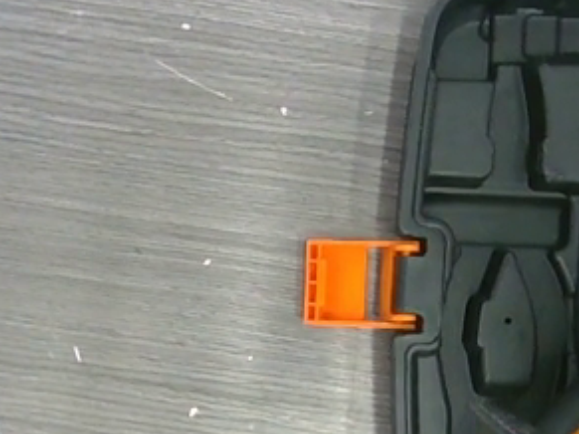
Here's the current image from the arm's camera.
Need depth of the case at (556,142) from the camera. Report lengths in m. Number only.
0.32
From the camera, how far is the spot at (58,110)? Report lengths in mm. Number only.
342
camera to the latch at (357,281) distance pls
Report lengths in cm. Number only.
33
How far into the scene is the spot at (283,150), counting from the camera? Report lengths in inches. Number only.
14
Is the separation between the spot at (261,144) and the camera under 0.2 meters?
no
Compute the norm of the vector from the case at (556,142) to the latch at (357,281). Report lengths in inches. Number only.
4
